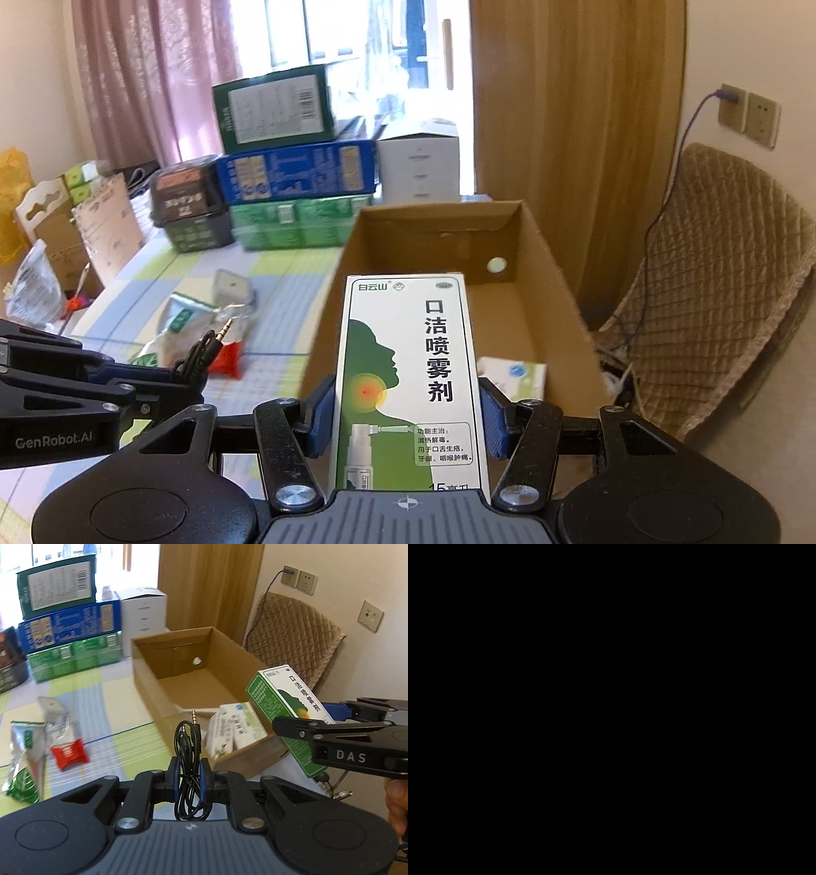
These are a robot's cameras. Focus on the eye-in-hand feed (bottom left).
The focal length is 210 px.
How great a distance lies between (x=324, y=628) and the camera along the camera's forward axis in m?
0.63

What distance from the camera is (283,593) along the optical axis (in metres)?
0.78

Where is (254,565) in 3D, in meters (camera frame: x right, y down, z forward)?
(0.236, -0.651, 0.787)

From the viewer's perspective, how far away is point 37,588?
30.8 centimetres

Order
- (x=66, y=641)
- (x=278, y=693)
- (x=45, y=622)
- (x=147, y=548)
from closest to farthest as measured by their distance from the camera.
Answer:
1. (x=278, y=693)
2. (x=45, y=622)
3. (x=66, y=641)
4. (x=147, y=548)

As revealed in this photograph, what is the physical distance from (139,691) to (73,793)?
0.42 meters

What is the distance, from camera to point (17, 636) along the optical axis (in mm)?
371

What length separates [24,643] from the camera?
0.37 metres

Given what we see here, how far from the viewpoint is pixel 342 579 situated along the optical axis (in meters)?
0.53

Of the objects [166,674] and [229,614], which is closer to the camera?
[166,674]

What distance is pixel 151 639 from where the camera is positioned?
17.28 inches

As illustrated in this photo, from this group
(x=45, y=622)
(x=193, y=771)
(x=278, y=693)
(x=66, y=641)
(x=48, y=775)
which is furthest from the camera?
(x=66, y=641)

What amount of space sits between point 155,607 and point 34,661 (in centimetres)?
35.6

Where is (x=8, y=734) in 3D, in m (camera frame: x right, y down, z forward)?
(-0.437, 0.056, 0.326)

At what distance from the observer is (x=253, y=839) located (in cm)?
5.3

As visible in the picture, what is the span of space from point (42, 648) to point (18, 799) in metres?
0.37

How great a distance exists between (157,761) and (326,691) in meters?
0.72

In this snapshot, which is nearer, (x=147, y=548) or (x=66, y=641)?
(x=66, y=641)

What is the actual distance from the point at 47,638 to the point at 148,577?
1.527 ft

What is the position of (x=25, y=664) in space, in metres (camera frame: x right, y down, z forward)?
(-0.485, -0.126, 0.425)

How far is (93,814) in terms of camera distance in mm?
59

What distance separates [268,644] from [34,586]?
2.832 feet

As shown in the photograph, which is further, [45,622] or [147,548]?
[147,548]
